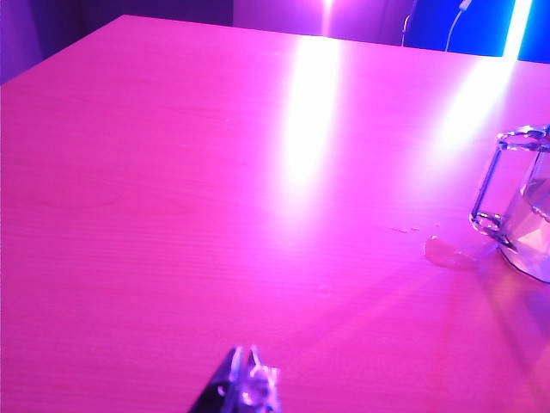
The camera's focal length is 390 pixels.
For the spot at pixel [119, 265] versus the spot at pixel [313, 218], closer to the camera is the spot at pixel [119, 265].
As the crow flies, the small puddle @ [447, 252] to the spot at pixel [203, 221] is 20.0 cm.
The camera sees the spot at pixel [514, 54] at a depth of 110.0 cm.
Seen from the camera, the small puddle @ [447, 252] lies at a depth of 31.7 cm.
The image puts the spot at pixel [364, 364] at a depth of 23.1 cm.
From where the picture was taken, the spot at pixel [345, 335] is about 24.6 cm away.
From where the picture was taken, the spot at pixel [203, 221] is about 32.0 cm away.
